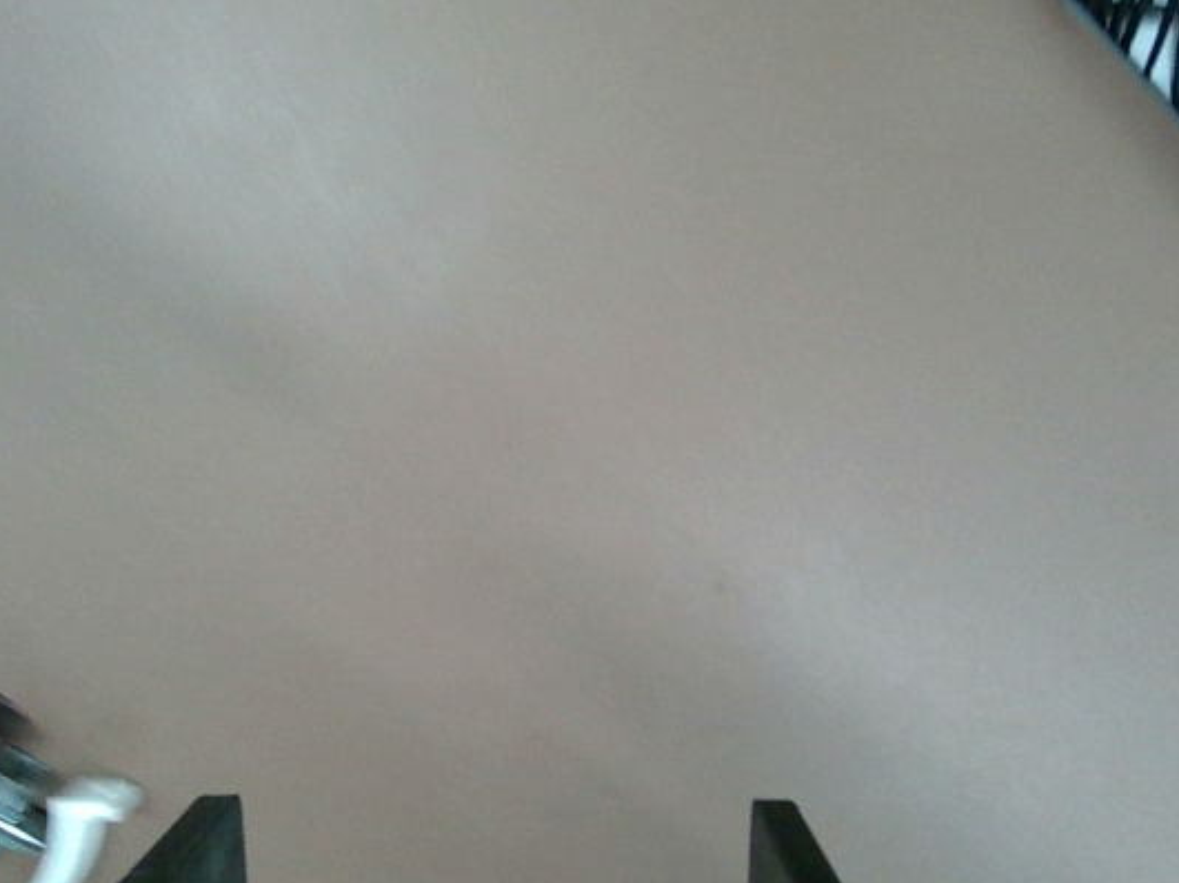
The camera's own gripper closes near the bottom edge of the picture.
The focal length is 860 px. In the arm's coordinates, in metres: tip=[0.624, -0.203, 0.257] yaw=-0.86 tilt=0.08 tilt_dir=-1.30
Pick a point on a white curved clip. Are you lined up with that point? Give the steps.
White curved clip: pixel (87, 806)
Going straight down, the gripper lands at: (492, 588)
Gap right in the image: about -0.192 m
Gap up in the image: about -0.094 m
Image right, in the arm's axes = (cos(yaw), sin(yaw)) = (cos(-0.86), sin(-0.86)) = (0.652, -0.758)
Image up, in the arm's axes = (-sin(yaw), cos(yaw)) = (0.758, 0.652)
Move = gap right * image right + gap up * image up = -0.192 * (0.652, -0.758) + (-0.094) * (0.758, 0.652) = (-0.196, 0.084) m
Goal = tip + move = (0.624, -0.203) + (-0.196, 0.084) = (0.428, -0.119) m
Distance to move = sqrt((-0.196)^2 + 0.084^2) = 0.213 m
Lined up (within 0.02 m)? 0.213 >= 0.02, so no
